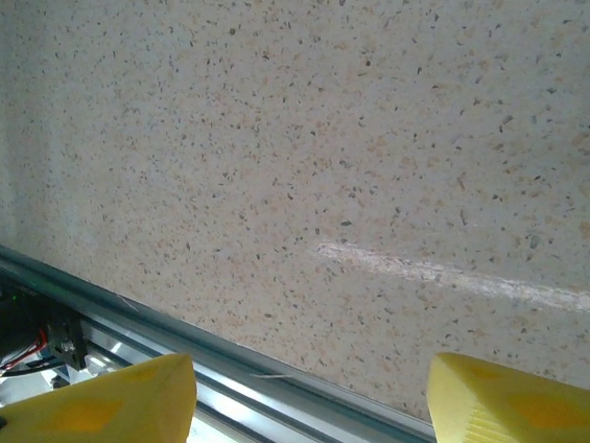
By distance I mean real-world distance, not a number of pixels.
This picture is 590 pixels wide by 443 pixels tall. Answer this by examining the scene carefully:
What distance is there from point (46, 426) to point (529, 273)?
0.515 ft

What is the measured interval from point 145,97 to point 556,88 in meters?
0.22

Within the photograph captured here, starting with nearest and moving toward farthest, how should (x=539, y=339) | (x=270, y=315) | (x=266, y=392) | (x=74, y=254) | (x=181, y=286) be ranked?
(x=539, y=339), (x=270, y=315), (x=266, y=392), (x=181, y=286), (x=74, y=254)

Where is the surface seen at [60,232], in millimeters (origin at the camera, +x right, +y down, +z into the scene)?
(-220, 10, 386)

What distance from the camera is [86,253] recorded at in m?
0.37

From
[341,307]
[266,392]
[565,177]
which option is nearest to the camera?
[565,177]

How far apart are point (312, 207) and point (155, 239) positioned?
5.64 inches

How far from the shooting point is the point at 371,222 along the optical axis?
188mm

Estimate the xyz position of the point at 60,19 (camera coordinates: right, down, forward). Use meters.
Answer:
(-0.165, -0.142, 0.288)

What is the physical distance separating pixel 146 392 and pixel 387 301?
14.2 cm

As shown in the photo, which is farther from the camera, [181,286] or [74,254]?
[74,254]

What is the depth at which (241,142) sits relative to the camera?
0.22 meters

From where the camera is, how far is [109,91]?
278 millimetres

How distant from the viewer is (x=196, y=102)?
23.2cm

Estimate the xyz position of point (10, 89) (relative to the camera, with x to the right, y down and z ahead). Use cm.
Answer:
(-25.0, -11.6, 36.2)

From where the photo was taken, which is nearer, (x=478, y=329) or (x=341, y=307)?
(x=478, y=329)

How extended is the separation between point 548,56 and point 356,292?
4.98 inches

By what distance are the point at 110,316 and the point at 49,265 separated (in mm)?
101

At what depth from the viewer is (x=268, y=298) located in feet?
0.80

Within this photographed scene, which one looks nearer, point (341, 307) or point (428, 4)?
point (428, 4)

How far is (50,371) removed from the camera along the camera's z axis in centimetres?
52.1

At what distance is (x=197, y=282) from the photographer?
27.9 cm

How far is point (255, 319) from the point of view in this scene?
0.837 feet
